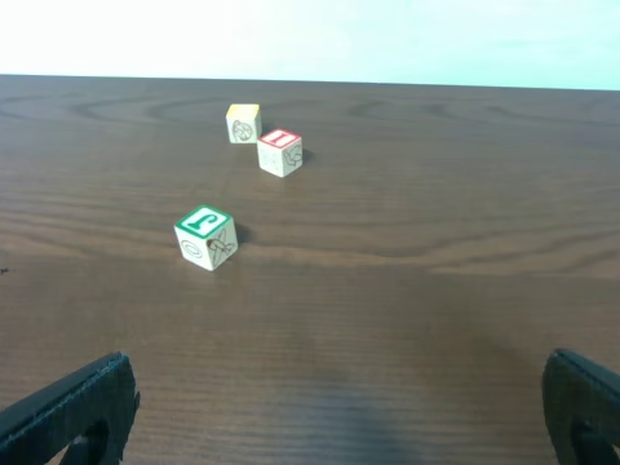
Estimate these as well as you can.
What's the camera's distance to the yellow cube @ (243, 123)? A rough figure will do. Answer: The yellow cube @ (243, 123) sits about 421 millimeters away.
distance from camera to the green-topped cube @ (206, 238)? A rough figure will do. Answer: Its depth is about 282 millimeters.
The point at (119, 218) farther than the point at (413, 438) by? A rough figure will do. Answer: It's 140 millimeters deeper.
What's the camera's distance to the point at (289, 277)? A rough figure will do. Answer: Close to 294 millimeters.
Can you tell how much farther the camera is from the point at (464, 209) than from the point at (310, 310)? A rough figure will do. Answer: It's 73 millimeters farther away.
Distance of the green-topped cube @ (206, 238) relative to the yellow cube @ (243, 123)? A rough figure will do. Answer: That's roughly 179 millimeters.
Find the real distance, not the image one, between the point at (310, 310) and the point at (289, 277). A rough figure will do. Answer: Close to 33 millimeters.
